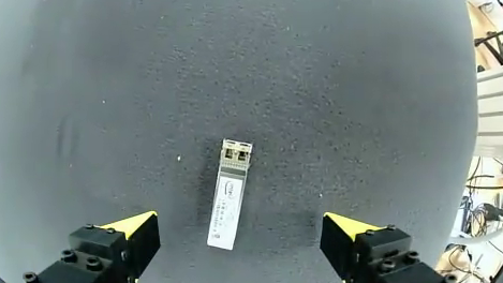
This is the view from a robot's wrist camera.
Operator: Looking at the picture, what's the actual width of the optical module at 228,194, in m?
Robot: Approximately 0.014 m
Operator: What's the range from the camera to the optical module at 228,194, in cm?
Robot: Approximately 10.4 cm
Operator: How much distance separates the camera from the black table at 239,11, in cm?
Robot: Approximately 11.4 cm
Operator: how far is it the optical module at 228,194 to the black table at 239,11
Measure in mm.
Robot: Approximately 98 mm
